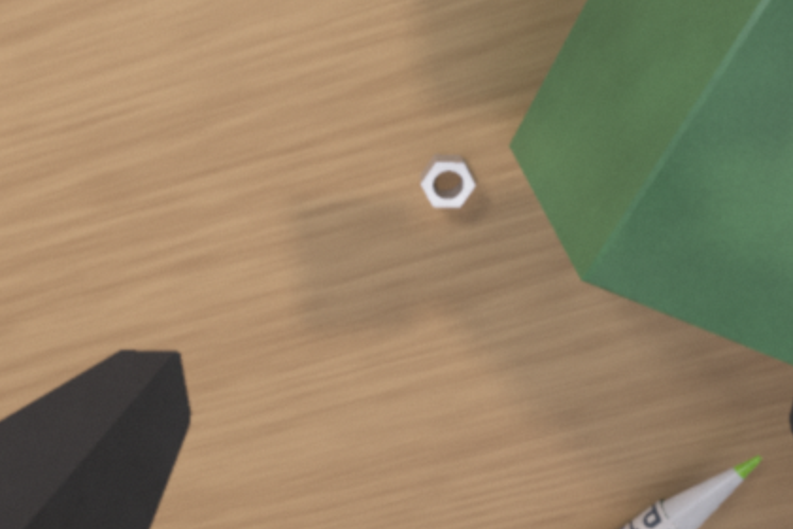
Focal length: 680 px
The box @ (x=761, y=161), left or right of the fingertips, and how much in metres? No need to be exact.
right: 0.05 meters
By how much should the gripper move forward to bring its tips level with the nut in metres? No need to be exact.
approx. 0.10 meters
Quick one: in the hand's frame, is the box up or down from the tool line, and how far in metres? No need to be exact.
up: 0.02 meters
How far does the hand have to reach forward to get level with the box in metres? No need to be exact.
approx. 0.03 meters
